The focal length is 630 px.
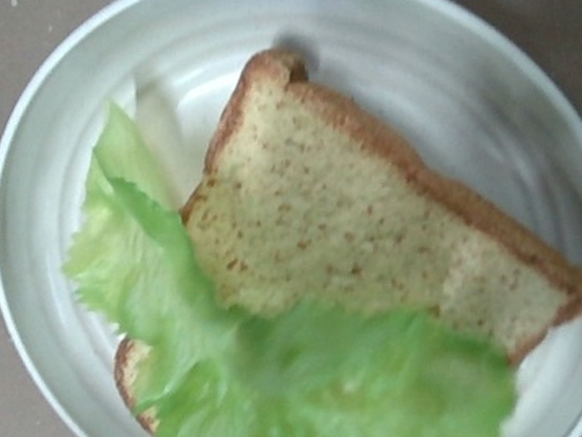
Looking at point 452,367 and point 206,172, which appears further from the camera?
point 206,172

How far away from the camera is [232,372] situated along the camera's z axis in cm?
16.2

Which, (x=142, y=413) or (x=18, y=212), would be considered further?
(x=18, y=212)

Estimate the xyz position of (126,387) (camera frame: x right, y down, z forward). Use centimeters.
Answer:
(-5.9, 6.0, 22.2)

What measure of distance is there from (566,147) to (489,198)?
0.084 feet

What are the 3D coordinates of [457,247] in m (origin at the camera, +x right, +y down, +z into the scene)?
(0.047, 0.008, 0.177)

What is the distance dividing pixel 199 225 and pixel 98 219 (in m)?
0.03

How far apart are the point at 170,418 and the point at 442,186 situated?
0.10 m

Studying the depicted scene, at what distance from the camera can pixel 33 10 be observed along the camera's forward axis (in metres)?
0.21

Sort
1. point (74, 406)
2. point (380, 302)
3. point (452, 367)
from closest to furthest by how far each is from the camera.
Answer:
point (452, 367) < point (380, 302) < point (74, 406)

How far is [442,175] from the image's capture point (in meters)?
0.18

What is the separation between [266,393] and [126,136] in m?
0.09

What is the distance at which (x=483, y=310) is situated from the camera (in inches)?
7.11

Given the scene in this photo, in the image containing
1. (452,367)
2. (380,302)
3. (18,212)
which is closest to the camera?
(452,367)

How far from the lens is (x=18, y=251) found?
21.4cm

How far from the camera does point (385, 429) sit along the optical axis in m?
0.15

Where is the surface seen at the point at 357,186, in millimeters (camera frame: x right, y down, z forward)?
(19, -9, 179)

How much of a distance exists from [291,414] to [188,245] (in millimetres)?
56

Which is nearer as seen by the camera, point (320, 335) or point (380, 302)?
point (320, 335)

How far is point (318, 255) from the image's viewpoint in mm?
190

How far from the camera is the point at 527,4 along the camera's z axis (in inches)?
6.87

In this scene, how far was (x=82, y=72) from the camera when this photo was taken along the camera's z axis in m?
0.19

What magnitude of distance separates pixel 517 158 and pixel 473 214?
0.02 meters
